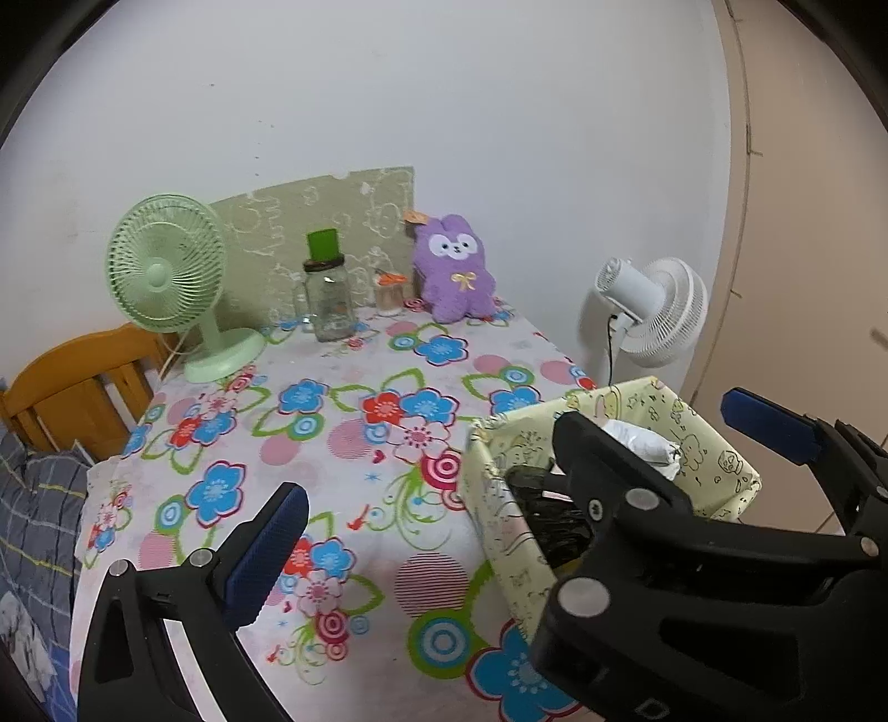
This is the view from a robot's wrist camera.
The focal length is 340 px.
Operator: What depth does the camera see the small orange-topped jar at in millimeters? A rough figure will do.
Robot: 613 millimeters
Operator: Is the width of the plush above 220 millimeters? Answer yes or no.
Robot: no
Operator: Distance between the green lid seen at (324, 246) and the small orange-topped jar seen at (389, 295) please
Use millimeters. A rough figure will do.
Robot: 163 millimeters
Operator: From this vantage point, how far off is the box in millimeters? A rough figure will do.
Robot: 192 millimeters
